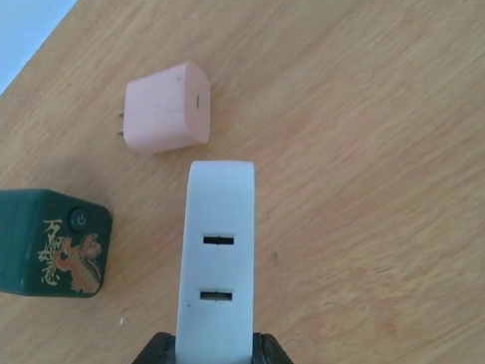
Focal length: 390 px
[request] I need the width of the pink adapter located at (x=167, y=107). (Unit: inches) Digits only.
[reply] 2.0
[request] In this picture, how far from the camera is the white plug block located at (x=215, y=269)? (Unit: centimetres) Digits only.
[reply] 8.7
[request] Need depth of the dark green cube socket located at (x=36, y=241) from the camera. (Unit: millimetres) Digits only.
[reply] 197
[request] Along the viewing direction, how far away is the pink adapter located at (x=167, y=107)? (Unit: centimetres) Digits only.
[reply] 20.6
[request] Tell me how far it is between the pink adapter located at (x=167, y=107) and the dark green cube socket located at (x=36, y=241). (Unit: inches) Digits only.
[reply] 3.8
